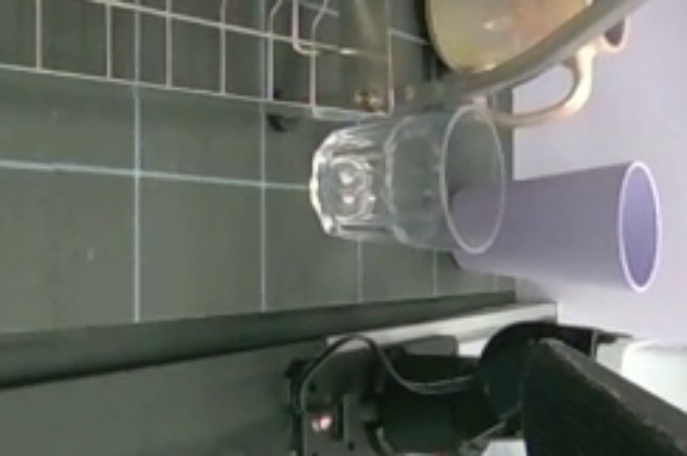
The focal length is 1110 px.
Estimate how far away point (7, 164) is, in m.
0.47
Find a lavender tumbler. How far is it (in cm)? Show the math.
Pixel: (581, 226)
Edge pixels: (557, 175), (557, 285)
Size in pixels = 285 − 175 = 110 px
Physical size ≈ 7.5 cm
Distance = focal length × physical size / size in pixels = 1110 × 7.5 / 110 = 75.7 cm
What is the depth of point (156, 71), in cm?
54.2
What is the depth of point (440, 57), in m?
0.76
